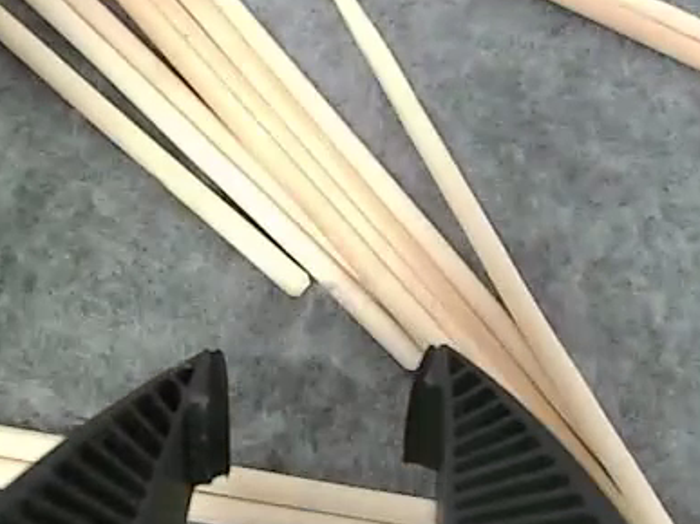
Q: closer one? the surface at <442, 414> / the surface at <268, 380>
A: The surface at <442, 414>
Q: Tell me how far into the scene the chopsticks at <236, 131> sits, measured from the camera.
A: 172 millimetres
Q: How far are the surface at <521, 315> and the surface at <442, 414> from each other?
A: 67 millimetres
